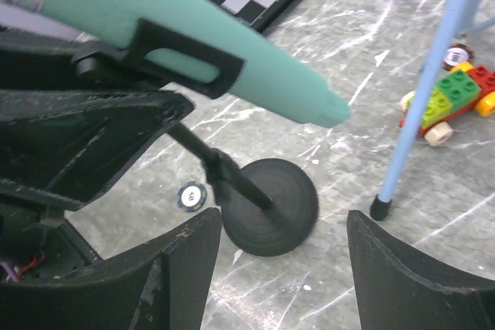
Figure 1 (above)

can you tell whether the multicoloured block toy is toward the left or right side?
right
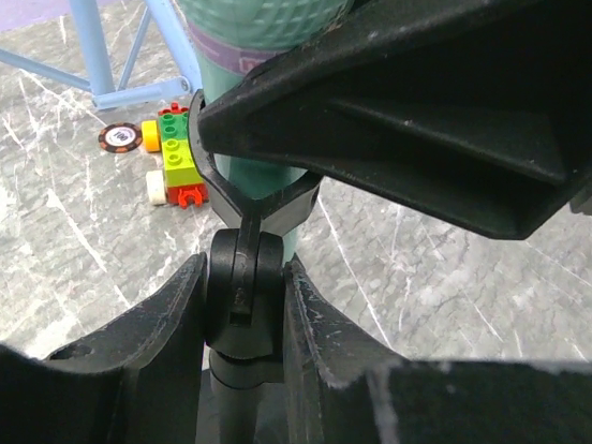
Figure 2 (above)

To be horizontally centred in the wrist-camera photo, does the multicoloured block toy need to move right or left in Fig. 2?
right
